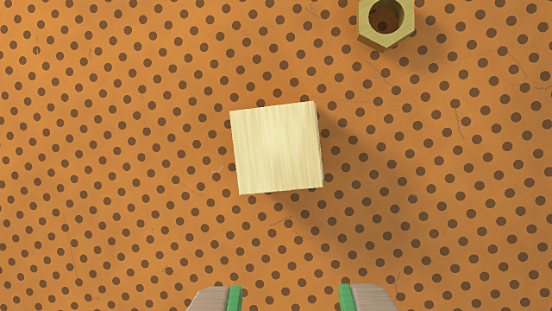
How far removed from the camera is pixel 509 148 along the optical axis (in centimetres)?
19.3

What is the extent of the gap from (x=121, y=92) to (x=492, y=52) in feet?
0.646

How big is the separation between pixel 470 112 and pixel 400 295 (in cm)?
10.2

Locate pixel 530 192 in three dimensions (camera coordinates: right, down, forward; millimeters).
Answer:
(128, 18, 193)

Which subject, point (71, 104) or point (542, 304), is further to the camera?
point (71, 104)

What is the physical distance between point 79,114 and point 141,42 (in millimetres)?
55

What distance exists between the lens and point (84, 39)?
0.217m

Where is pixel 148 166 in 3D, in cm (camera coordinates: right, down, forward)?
(-7.2, 0.6, 21.8)

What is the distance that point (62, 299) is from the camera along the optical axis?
23.0 cm

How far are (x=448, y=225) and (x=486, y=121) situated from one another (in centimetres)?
5.6

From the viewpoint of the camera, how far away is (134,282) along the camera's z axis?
0.224 metres

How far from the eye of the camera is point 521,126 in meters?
0.191

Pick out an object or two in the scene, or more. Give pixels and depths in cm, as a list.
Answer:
- block (277,148): 16.9 cm
- nut (385,40): 18.4 cm

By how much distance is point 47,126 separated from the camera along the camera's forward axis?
0.224 meters

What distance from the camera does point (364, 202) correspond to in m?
0.204

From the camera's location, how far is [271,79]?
205 mm
